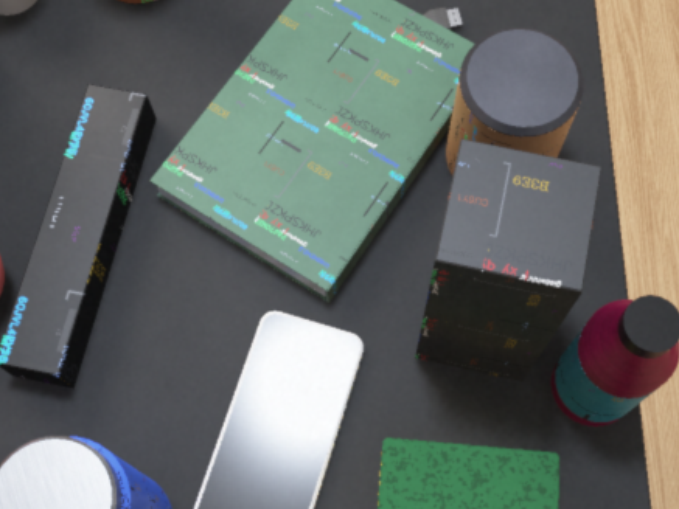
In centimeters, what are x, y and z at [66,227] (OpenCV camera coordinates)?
(-17.5, -1.7, 64.6)

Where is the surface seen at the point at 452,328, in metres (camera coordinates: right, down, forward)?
(0.064, 0.042, 0.567)

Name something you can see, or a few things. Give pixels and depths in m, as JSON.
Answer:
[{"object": "box", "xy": [507, 258], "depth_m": 0.471}, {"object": "sponge", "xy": [468, 506], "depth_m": 0.581}, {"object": "phone", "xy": [278, 433], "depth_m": 0.626}]

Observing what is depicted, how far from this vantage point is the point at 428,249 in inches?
26.54

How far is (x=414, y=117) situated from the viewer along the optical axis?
680 millimetres

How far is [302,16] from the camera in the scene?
709 mm

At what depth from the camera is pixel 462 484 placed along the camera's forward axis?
1.920 ft

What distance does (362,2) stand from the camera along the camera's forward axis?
712 mm

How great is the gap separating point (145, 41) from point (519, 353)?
36.0 centimetres

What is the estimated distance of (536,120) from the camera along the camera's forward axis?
1.913ft

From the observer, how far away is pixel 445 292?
0.512m

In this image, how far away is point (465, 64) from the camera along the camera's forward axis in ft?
1.964

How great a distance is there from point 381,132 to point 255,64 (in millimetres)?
102
